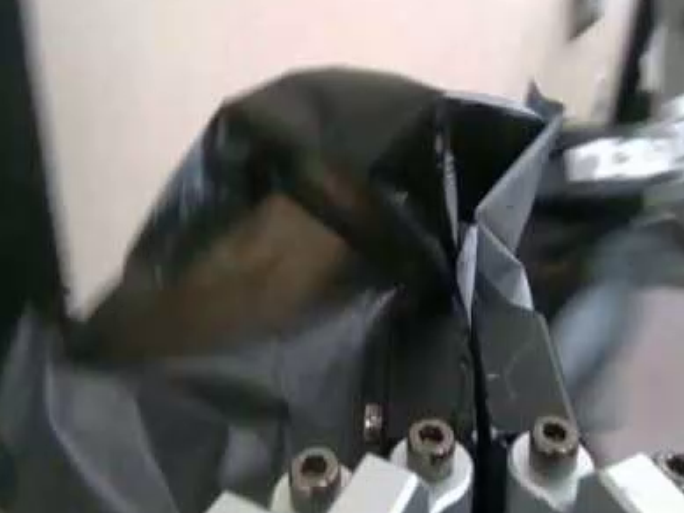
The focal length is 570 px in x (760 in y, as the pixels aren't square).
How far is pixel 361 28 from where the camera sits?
0.66m

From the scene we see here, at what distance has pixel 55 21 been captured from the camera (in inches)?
15.67

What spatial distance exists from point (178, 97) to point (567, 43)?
98.7 cm

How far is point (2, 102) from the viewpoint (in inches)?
12.66

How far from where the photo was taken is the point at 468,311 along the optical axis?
0.409ft

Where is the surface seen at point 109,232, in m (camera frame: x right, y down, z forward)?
(-0.178, -0.013, 0.463)

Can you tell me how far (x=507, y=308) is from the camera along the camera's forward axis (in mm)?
125

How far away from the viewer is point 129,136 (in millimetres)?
461

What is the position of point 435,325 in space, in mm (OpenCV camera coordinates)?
(21, 11, 122)

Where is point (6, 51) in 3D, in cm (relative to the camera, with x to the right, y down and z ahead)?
(-17.3, -7.9, 31.8)

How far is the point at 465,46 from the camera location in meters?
0.87

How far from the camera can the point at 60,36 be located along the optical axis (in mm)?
403

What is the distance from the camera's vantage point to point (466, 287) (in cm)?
12.8
